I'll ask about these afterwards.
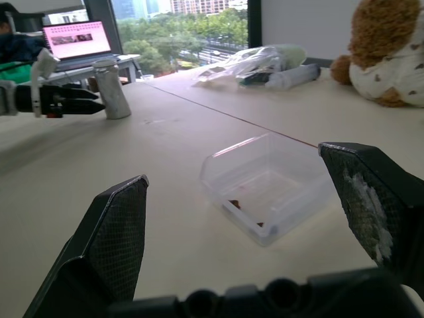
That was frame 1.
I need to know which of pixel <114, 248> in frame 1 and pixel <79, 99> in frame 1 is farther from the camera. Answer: Pixel <79, 99> in frame 1
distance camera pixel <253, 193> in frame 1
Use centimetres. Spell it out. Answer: Twenty-nine centimetres
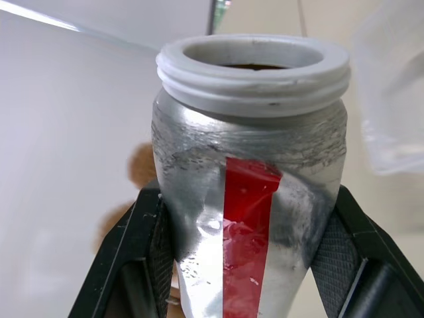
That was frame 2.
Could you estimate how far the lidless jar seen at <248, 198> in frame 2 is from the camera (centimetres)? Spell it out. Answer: Six centimetres
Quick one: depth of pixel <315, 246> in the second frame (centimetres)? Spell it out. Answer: Seven centimetres
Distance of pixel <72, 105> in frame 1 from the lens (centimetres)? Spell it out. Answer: Forty-nine centimetres
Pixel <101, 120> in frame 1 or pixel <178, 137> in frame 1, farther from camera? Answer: Pixel <101, 120> in frame 1
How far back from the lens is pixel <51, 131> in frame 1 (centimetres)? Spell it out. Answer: Fifty-one centimetres
